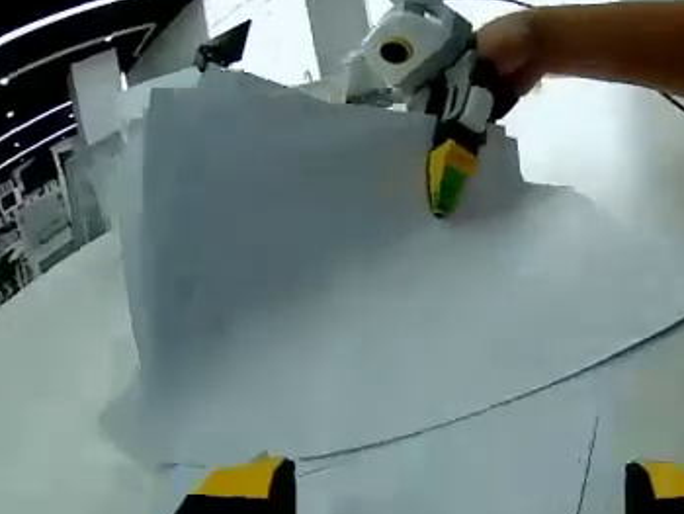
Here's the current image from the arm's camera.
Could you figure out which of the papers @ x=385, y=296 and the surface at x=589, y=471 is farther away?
The papers @ x=385, y=296
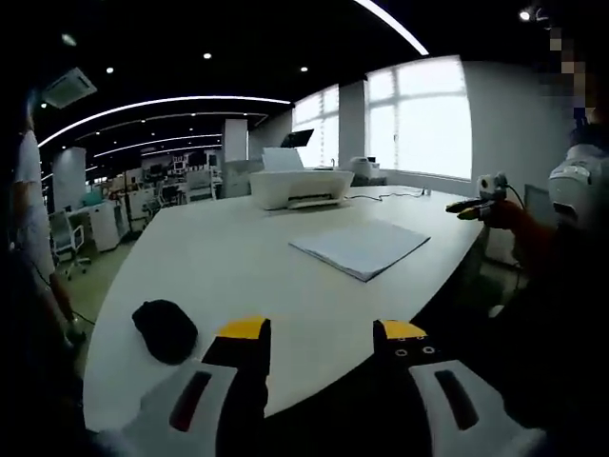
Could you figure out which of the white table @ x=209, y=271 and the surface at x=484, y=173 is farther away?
The surface at x=484, y=173
